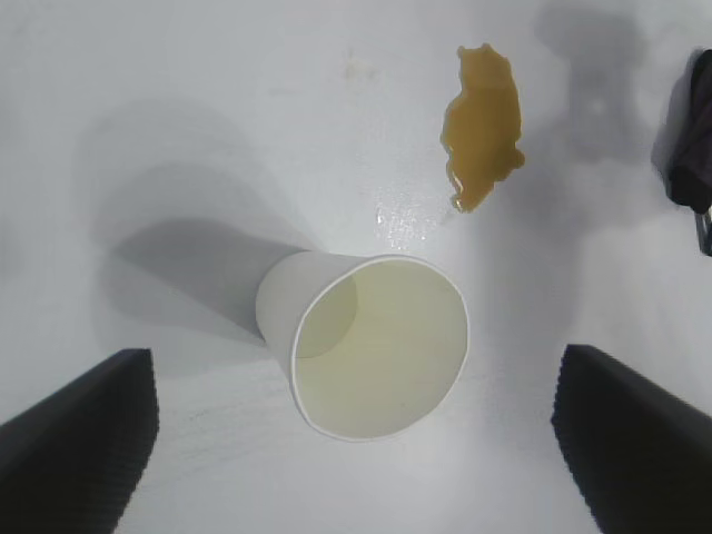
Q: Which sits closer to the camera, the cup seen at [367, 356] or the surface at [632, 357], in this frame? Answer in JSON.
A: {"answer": "cup seen at [367, 356]"}
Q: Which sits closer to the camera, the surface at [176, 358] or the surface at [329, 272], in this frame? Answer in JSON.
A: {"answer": "surface at [329, 272]"}
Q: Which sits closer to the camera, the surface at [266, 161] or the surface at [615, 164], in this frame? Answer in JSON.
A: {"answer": "surface at [266, 161]"}
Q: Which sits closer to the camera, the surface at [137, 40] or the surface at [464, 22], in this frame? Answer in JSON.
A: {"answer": "surface at [137, 40]"}
